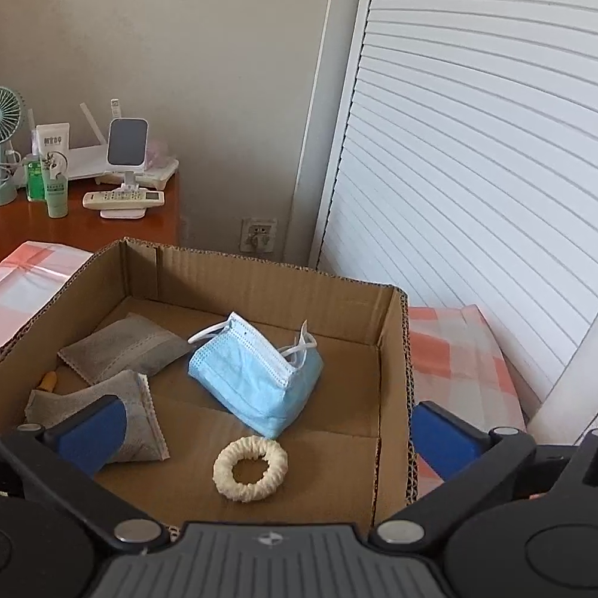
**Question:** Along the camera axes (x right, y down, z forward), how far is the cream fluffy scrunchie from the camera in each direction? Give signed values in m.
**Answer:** (0.000, 0.093, 0.263)

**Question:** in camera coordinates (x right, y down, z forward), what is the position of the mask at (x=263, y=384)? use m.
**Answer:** (-0.005, 0.054, 0.279)

